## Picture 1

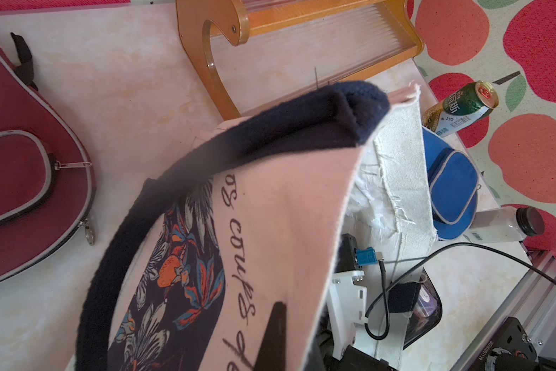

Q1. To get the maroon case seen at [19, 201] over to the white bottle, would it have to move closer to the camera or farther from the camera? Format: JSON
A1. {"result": "farther"}

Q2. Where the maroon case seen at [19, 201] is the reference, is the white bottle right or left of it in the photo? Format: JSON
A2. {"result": "right"}

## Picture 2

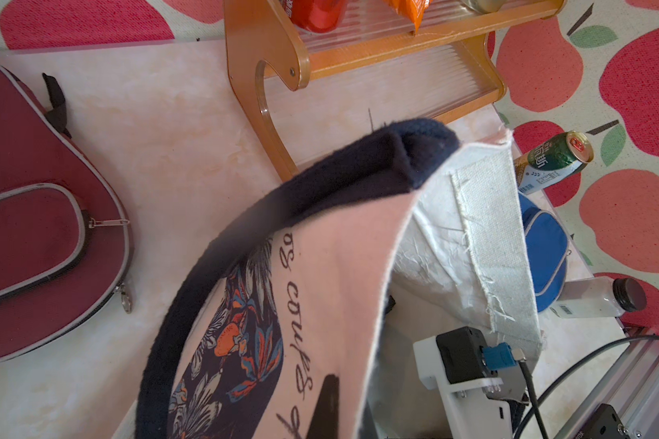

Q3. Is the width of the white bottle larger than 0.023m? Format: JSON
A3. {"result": true}

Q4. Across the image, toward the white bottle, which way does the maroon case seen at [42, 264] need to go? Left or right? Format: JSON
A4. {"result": "right"}

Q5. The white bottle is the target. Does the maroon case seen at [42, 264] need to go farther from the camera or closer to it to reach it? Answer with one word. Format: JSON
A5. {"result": "farther"}

